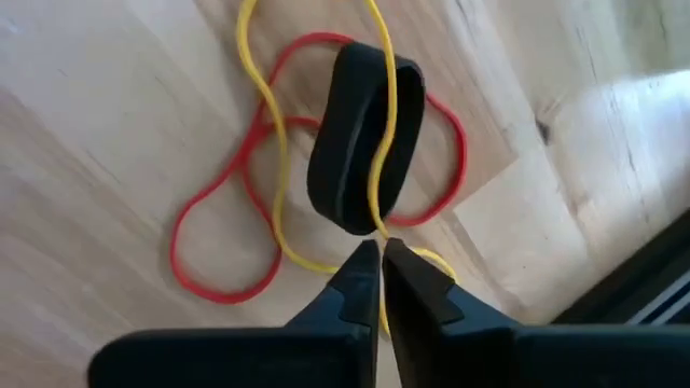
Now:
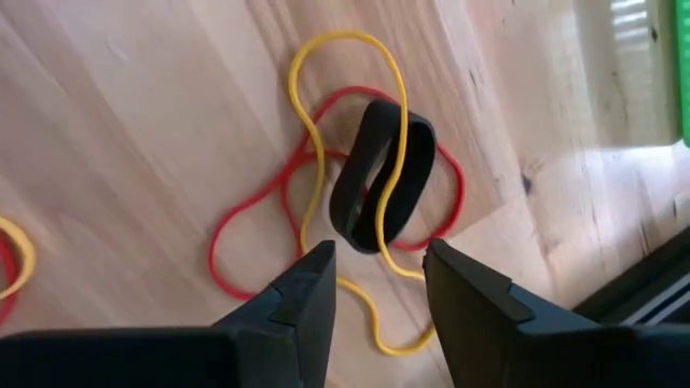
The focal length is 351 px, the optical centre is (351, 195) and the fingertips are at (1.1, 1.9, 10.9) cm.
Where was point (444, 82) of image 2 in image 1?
[426, 17]
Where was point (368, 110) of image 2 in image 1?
[338, 63]
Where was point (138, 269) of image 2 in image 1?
[94, 281]
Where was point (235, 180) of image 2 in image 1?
[188, 168]
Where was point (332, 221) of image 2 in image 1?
[313, 203]
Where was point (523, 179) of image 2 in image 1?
[538, 126]
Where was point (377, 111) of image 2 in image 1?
[352, 64]
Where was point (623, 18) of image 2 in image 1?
out of view
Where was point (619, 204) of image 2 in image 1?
[662, 142]
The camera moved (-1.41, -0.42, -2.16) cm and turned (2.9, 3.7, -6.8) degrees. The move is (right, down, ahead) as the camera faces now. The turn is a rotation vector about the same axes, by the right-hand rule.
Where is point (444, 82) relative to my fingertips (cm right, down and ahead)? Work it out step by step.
Same point in image 1: (426, 17)
Lens distortion: small
With the camera's turn undone = (426, 17) rotated by (-2.9, -3.7, 6.8) degrees = (420, 49)
Parallax in y = 49 - 82 = -33 px
Pixels from centre = 49 - 195 = -146 px
Depth = (focal length * move down - pixels from centre * move ahead) / parallax = (351 * (-0.42) - (-146) * (-2.16)) / (-33) = (-147.42 - 315.36) / (-33) = -462.78 / (-33) = 14.0 cm
Right of the camera = (x - centre x) * depth / focal length = (444 - 351) * 14.0 / 351 = 3.7 cm
Down from the camera = (y - centre y) * depth / focal length = (82 - 195) * 14.0 / 351 = -4.5 cm
Offset = (right, down, depth) - fingertips = (3.7, -4.5, 14.0) - (1.1, 1.9, 10.9) = (2.6, -6.4, 3.1) cm
Would the fingertips close on that exact spot? no
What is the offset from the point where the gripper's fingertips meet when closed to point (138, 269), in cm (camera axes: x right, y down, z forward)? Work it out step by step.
Same point in image 1: (94, 281)
Lens distortion: small
With the camera's turn undone = (94, 281) rotated by (-2.9, -3.7, 6.8) degrees = (44, 270)
Parallax in x = 44 - 138 = -94 px
Pixels from centre = 44 - 351 = -307 px
Depth = (focal length * move right - pixels from centre * move ahead) / parallax = (351 * (-1.41) - (-307) * (-2.16)) / (-94) = (-494.91 - 663.12) / (-94) = -1158.03 / (-94) = 12.3 cm
Right of the camera = (x - centre x) * depth / focal length = (138 - 351) * 12.3 / 351 = -7.5 cm
Down from the camera = (y - centre y) * depth / focal length = (269 - 195) * 12.3 / 351 = 2.6 cm
Offset = (right, down, depth) - fingertips = (-7.5, 2.6, 12.3) - (1.1, 1.9, 10.9) = (-8.6, 0.7, 1.4) cm
Would the fingertips close on that exact spot? no
